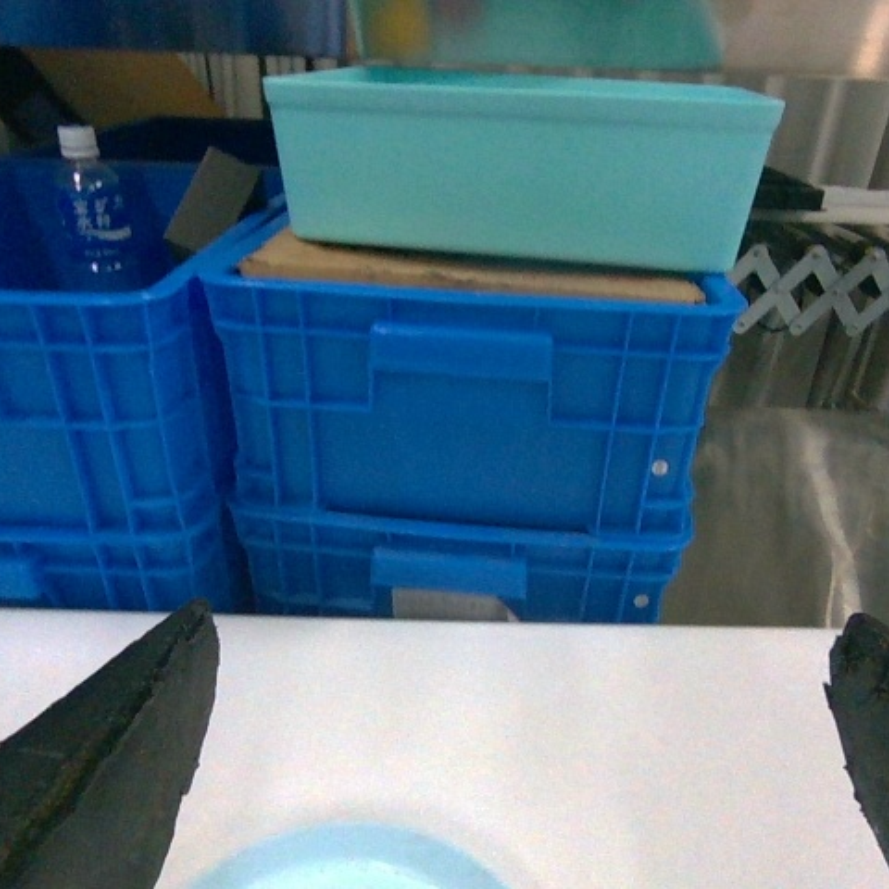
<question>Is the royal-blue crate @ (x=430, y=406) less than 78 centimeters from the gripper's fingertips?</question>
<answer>Yes.</answer>
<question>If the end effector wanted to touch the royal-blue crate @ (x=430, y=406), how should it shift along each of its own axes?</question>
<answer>3.1 centimeters left, 12.5 centimeters down, 32.7 centimeters forward.</answer>
